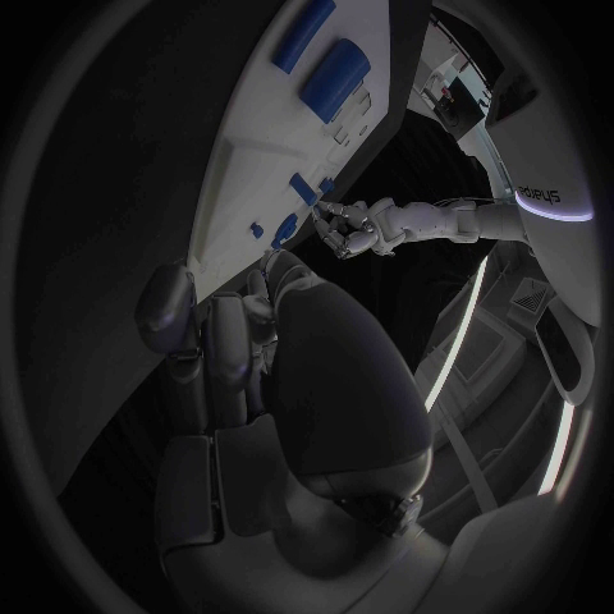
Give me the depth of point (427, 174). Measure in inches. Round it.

Approximately 40 inches.

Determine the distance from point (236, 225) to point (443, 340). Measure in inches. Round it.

Approximately 131 inches.

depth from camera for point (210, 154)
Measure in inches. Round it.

Approximately 4 inches.

